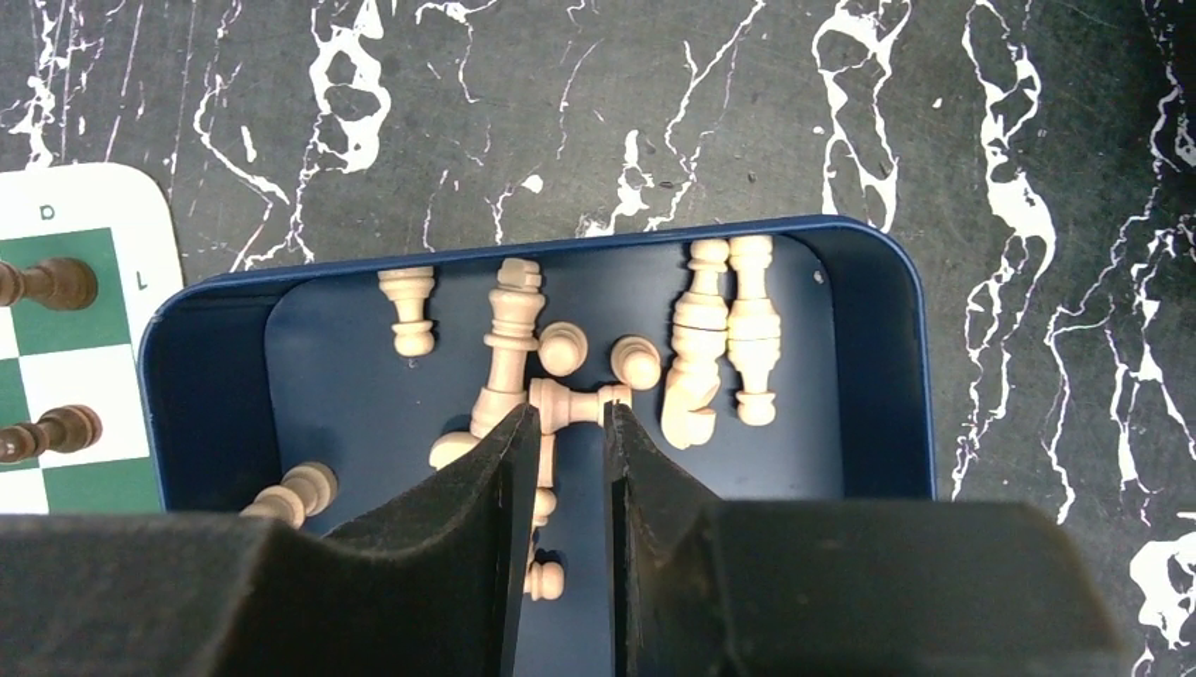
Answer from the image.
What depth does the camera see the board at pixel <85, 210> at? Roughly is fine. That's 19 cm.
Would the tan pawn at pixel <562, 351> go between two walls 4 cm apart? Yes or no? yes
